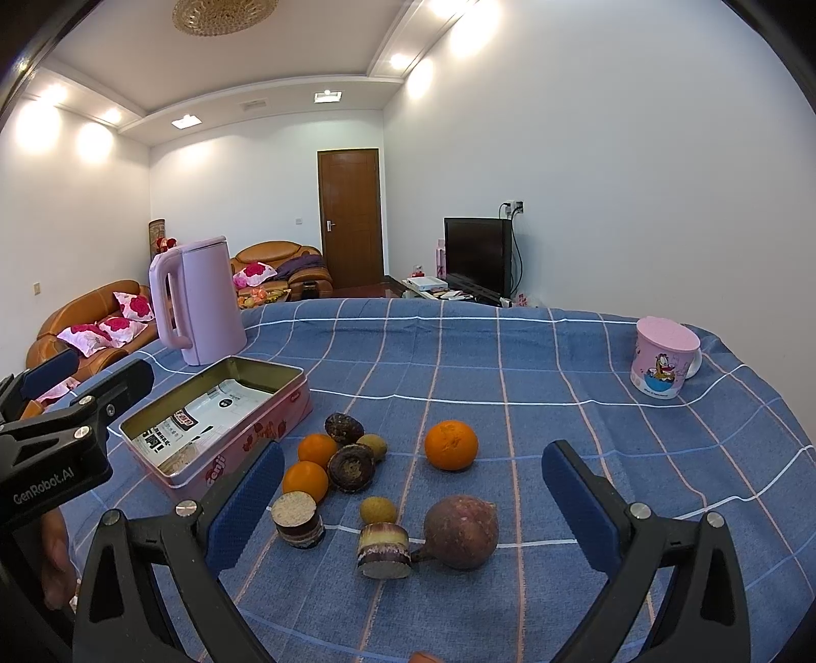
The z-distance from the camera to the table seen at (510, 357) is 0.446 m.
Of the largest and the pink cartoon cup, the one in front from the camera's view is the largest.
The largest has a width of 0.046 m.
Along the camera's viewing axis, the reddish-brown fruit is 0.156 m out.
